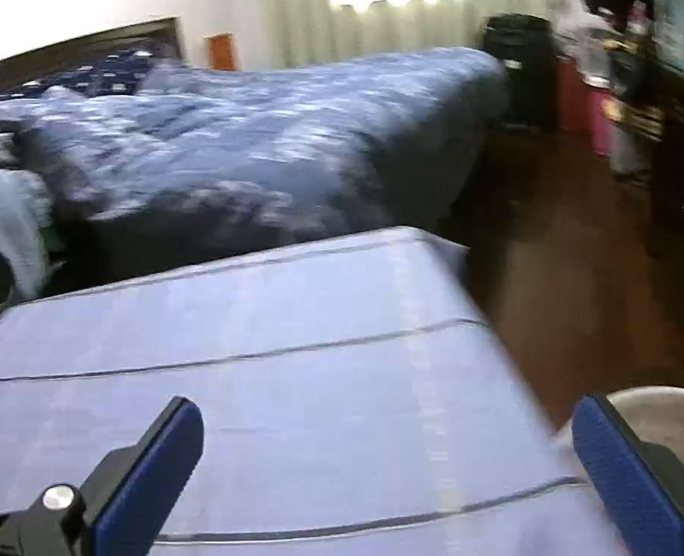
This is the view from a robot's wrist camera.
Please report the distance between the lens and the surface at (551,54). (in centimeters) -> 227.5
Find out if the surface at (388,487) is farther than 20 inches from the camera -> No.
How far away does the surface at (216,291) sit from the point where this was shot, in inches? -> 18.5
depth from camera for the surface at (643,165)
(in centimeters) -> 164.9
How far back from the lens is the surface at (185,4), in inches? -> 107.1
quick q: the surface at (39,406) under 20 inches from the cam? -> Yes.
